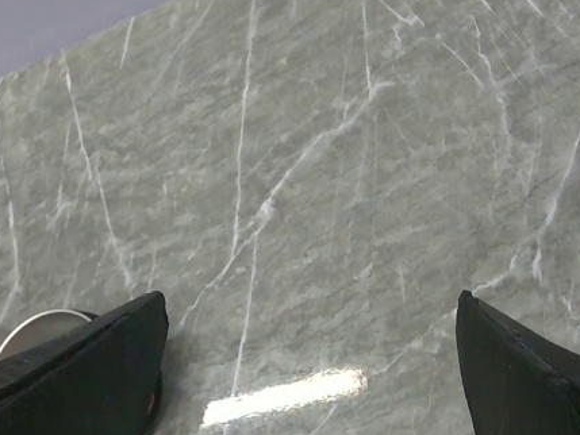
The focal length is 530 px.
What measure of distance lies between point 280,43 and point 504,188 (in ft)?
0.82

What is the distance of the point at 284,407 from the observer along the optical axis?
390 mm

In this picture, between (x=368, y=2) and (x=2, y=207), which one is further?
(x=2, y=207)

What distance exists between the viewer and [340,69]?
18.55 inches

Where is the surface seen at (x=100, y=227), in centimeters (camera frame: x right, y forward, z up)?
(-17.7, 51.0, -1.0)

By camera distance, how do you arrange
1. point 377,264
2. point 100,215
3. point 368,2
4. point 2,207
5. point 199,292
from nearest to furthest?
point 377,264 < point 199,292 < point 368,2 < point 100,215 < point 2,207

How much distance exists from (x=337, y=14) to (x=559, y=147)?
234 millimetres

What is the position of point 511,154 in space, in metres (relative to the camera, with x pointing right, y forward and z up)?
(0.166, 0.390, 0.047)

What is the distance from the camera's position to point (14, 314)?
514mm

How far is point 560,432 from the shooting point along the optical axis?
7.6 cm

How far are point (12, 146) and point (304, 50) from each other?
0.34 metres

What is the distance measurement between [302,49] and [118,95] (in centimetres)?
19.9

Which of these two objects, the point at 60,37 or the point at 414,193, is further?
the point at 60,37

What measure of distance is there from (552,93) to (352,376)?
0.26m

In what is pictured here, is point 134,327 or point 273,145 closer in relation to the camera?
point 134,327

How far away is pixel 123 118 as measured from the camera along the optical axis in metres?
0.55

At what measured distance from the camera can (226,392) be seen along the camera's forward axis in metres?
0.41

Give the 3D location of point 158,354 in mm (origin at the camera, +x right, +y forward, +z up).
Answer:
(-35, 143, -37)

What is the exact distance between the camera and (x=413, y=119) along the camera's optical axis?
430mm

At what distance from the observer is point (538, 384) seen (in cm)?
8.5

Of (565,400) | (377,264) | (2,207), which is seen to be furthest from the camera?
(2,207)

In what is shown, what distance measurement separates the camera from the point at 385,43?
1.517 ft

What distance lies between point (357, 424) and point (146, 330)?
27.4cm
